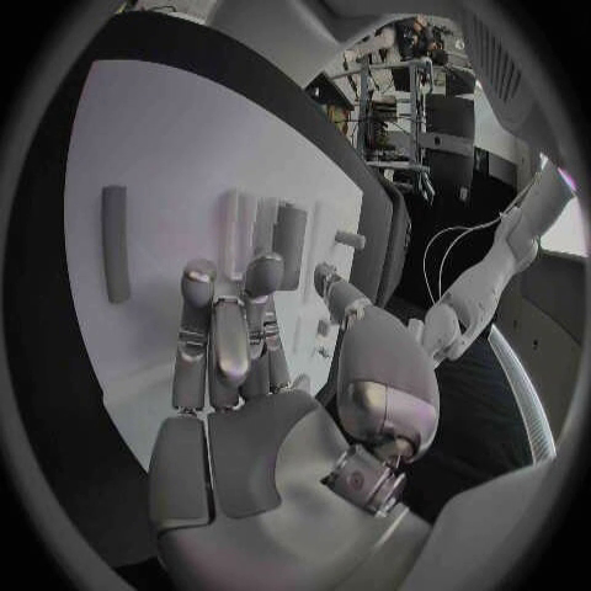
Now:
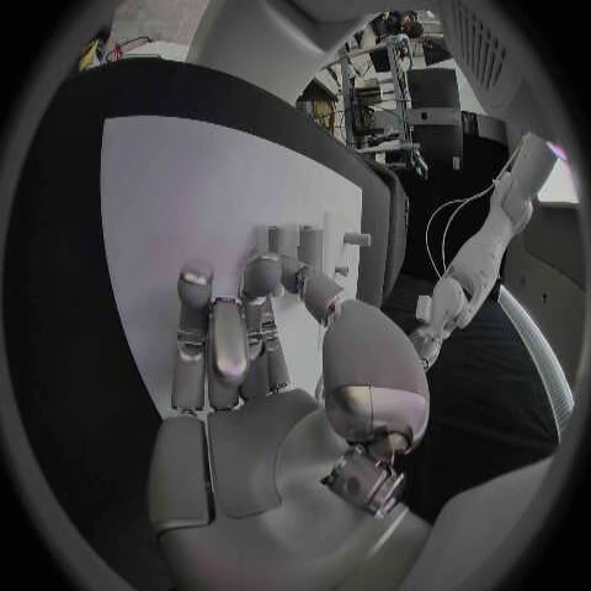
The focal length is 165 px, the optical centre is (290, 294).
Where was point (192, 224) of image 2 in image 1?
[158, 175]
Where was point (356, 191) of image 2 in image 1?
[356, 191]
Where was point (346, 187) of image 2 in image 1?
[346, 184]
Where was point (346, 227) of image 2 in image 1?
[340, 224]
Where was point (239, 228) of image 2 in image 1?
[210, 190]
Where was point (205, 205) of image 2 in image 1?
[175, 157]
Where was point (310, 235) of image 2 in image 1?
[291, 214]
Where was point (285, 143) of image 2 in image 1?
[279, 115]
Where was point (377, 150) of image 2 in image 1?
[386, 166]
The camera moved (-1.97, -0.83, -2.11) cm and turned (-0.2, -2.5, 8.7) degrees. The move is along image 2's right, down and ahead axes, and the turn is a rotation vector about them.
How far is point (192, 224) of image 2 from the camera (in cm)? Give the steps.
In image 1: (158, 175)
Lens distortion: too large to triangulate
Depth ≈ 9.7 cm
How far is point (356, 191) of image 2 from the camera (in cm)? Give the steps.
In image 1: (356, 191)
Lens distortion: too large to triangulate
Depth ≈ 28.3 cm
